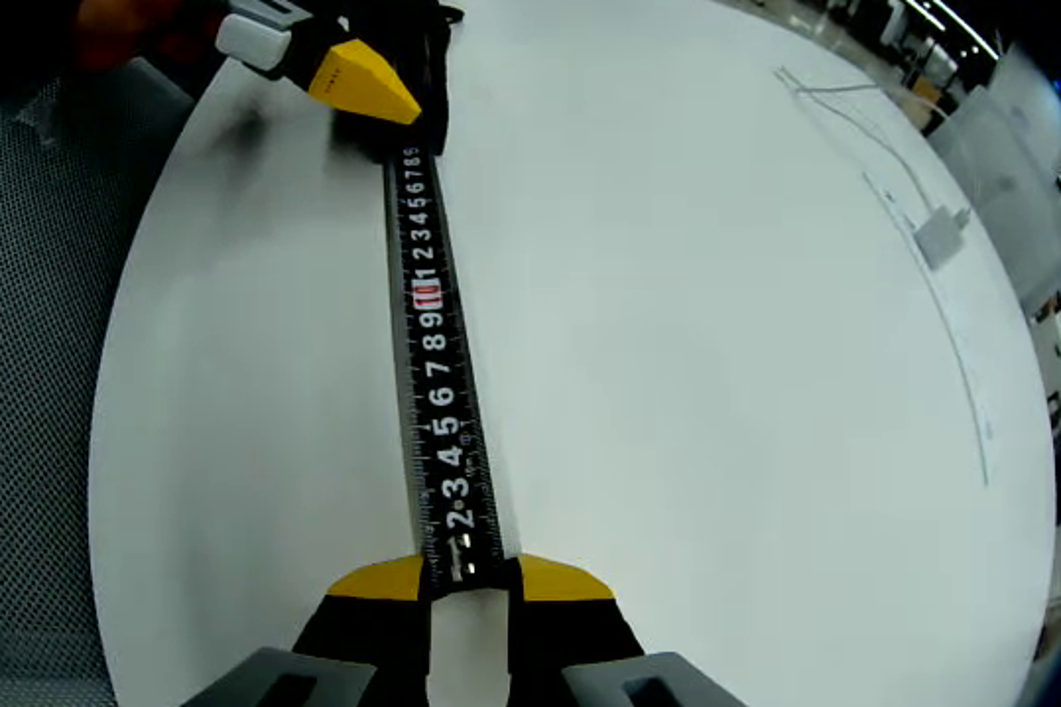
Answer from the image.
open gripper how much for the black tape measure seen at <447, 457>? Report lengths in cm. Return JSON. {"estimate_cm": 2.2}
Give the depth of the black tape measure seen at <447, 457> relative to the camera. Report lengths in cm. Return JSON. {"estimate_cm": 11.8}
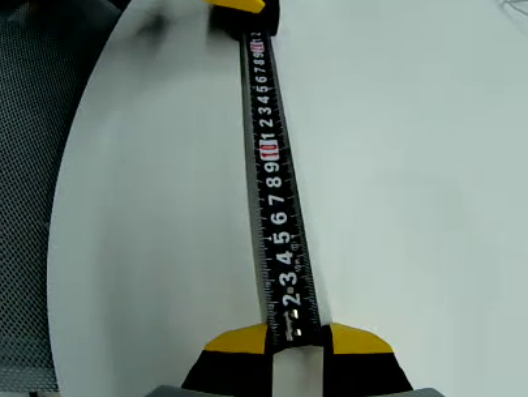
Give the depth of the black tape measure seen at <279, 239> relative to the camera. Report lengths in cm. Return JSON. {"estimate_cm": 12.5}
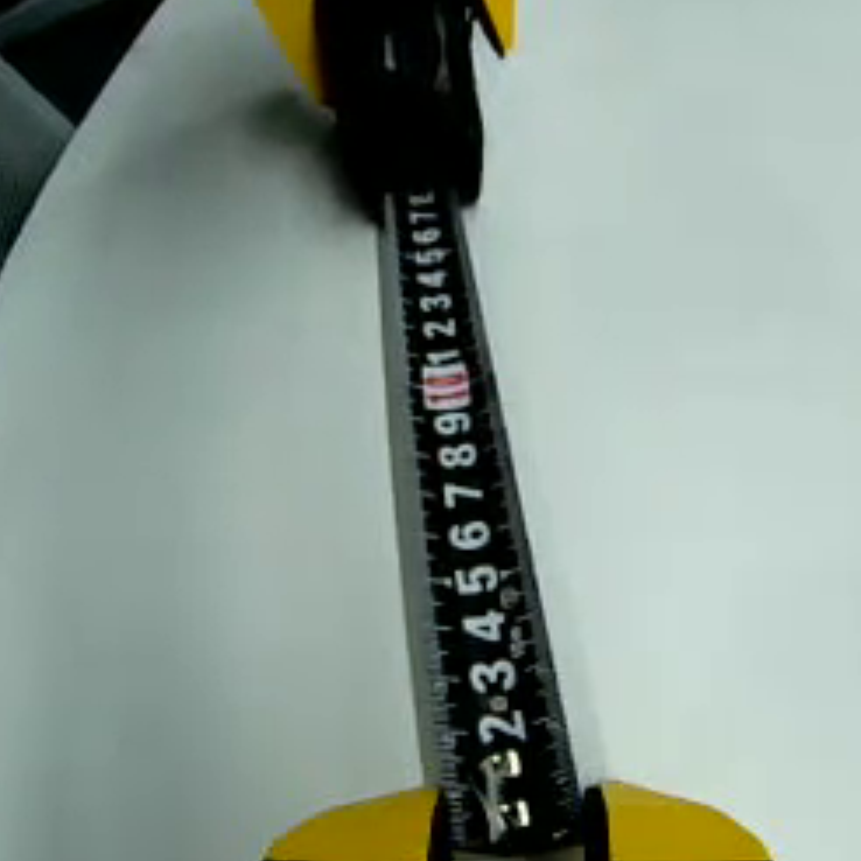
Give the depth of the black tape measure seen at <505, 775> relative to the camera. Report lengths in cm. Return JSON. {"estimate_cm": 11.7}
